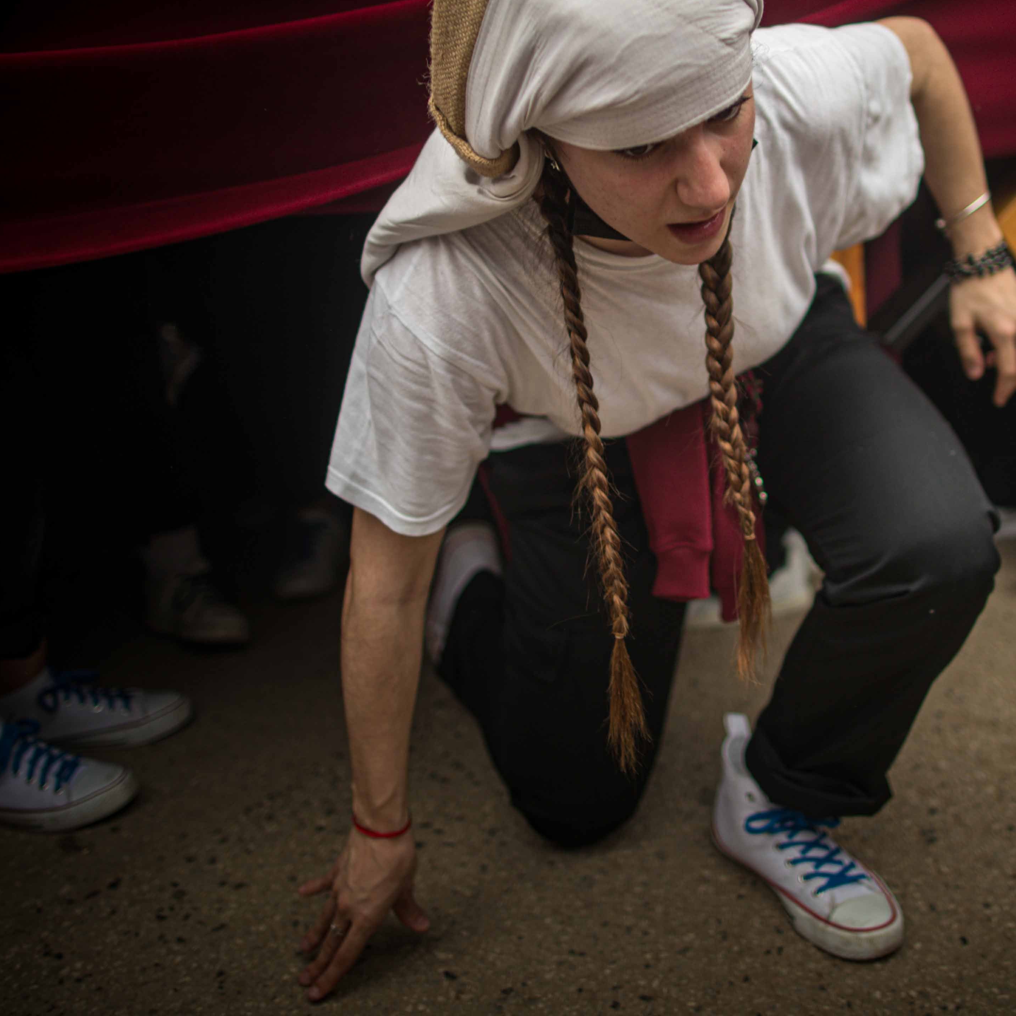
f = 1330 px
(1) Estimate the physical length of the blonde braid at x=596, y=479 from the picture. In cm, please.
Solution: 45.3 cm
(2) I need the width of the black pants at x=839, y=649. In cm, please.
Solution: 38.1 cm
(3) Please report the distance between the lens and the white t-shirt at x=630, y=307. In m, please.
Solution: 1.032 m
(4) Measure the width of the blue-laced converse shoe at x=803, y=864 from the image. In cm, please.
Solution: 8.2 cm
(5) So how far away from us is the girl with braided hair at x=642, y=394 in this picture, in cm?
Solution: 107.7 cm
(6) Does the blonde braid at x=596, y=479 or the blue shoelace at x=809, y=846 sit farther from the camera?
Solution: the blue shoelace
